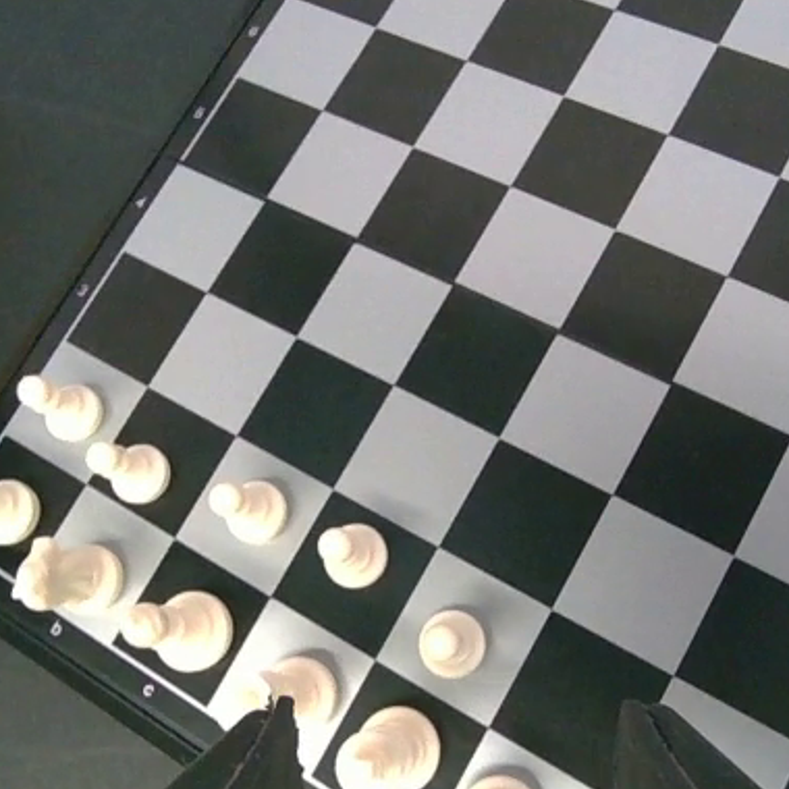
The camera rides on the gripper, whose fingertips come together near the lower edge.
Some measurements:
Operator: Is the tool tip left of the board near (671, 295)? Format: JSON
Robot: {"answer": true}
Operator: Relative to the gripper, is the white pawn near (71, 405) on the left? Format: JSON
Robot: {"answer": true}
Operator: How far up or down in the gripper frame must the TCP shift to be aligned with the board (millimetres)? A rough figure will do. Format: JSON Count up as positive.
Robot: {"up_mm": 21}
